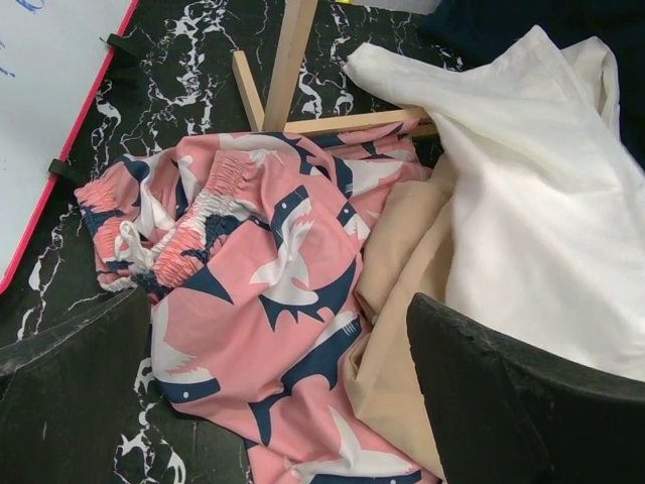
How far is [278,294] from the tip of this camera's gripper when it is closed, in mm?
196

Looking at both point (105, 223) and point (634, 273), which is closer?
point (105, 223)

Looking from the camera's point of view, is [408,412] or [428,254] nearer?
[408,412]

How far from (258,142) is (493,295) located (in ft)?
0.739

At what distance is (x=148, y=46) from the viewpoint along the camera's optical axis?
482 millimetres

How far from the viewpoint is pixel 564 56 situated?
1.516 feet

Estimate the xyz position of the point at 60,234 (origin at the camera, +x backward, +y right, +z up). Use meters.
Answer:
(-0.360, -0.229, 0.007)

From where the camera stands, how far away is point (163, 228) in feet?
1.083

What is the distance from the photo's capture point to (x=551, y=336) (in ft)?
1.144

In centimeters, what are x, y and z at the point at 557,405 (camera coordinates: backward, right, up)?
(-7.1, 3.7, -2.6)

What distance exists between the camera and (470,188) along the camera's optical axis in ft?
1.338

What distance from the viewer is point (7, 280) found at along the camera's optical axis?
12.37 inches

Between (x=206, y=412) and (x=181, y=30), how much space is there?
0.431 m

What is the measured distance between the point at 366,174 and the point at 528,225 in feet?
0.498

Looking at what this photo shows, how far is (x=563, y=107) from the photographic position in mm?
438

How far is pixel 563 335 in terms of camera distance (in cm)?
35.2

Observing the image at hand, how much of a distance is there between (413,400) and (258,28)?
0.459m

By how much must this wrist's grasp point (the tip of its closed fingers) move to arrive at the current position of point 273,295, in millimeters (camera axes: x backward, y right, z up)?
(-194, -22, -23)

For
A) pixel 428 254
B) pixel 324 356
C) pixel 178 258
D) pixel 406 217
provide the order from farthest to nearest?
1. pixel 406 217
2. pixel 428 254
3. pixel 324 356
4. pixel 178 258

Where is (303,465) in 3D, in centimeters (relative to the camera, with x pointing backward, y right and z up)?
(-31.4, -1.4, -16.2)

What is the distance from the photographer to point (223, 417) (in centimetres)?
32.2

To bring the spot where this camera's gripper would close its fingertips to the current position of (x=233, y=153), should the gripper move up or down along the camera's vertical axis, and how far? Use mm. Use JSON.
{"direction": "up", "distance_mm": 90}

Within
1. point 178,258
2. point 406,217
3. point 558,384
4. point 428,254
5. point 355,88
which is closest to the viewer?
point 558,384

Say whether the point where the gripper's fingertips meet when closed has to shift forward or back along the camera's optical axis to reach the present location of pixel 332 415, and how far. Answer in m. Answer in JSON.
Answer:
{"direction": "forward", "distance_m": 0.169}

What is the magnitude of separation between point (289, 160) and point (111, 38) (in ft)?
0.725

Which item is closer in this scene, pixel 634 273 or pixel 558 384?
pixel 558 384

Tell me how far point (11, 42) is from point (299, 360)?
0.347 meters
